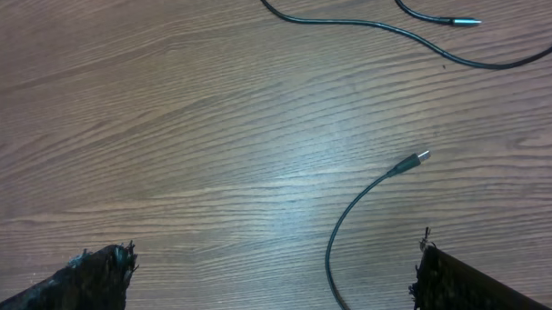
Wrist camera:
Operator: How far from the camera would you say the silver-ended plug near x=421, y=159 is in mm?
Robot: 330 millimeters
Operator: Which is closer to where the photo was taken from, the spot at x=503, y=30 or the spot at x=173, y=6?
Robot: The spot at x=503, y=30
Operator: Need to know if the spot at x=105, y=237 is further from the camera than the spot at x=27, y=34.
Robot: No
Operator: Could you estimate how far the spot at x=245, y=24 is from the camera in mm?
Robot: 396 millimeters
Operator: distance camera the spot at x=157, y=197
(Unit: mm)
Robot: 397 millimeters
